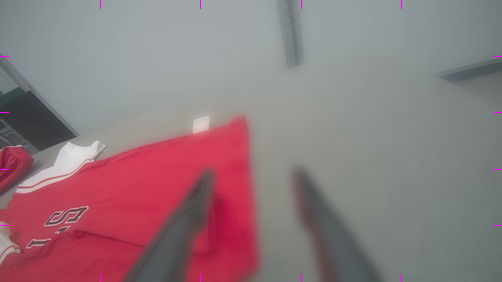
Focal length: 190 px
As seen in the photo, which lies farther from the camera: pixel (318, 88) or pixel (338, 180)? pixel (318, 88)
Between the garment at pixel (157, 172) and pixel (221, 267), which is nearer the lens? pixel (221, 267)
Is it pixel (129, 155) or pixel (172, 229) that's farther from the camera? pixel (129, 155)
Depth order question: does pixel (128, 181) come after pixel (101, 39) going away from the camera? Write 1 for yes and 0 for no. 0
